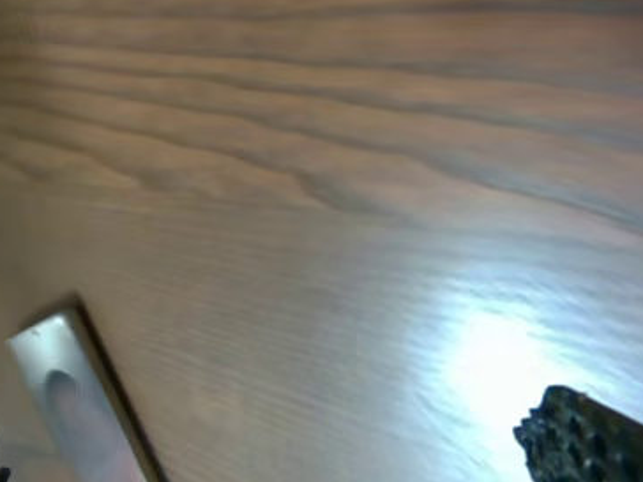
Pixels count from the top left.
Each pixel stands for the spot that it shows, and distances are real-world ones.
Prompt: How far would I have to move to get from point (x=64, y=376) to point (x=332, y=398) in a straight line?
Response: 16.5 centimeters

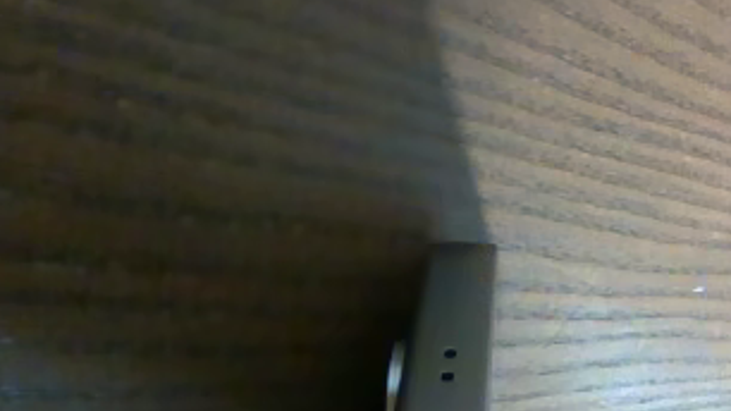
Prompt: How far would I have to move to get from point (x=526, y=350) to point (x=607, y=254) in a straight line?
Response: 1.9 centimeters

